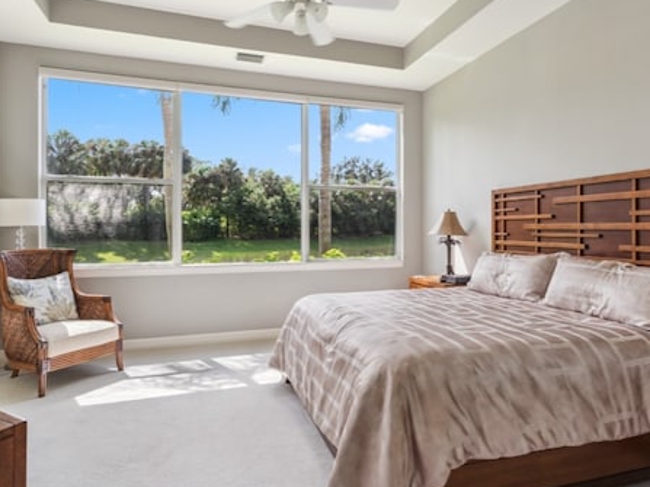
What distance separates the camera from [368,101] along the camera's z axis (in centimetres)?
549

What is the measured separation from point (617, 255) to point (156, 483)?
3152mm

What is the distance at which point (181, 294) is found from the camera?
486 cm

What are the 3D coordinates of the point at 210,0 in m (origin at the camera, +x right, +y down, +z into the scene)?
(-0.99, -2.10, 3.91)

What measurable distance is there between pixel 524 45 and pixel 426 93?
1743mm

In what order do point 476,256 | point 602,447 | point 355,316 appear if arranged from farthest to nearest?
point 476,256, point 355,316, point 602,447

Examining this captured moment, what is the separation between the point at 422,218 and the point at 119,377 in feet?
12.2

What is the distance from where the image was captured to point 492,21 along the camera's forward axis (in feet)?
12.3

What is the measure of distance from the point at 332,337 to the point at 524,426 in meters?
1.04

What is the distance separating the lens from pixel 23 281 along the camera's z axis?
3.85 m

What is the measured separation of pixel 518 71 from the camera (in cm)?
402

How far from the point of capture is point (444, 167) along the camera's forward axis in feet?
17.2

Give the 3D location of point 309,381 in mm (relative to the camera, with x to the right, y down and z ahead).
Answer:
(-92, 825, 2801)

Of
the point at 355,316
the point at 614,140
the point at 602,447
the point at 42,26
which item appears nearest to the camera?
the point at 602,447

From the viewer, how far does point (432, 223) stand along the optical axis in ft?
18.0

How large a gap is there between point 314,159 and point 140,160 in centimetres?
189

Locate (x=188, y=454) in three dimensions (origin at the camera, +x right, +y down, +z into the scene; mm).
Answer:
(-750, 1157, 2603)

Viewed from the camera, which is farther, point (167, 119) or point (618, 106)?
point (167, 119)

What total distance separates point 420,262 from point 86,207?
380 centimetres

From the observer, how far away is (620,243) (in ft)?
10.2

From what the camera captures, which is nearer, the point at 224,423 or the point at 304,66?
the point at 224,423

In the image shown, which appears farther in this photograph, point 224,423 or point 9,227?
point 9,227

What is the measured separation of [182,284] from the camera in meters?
4.86
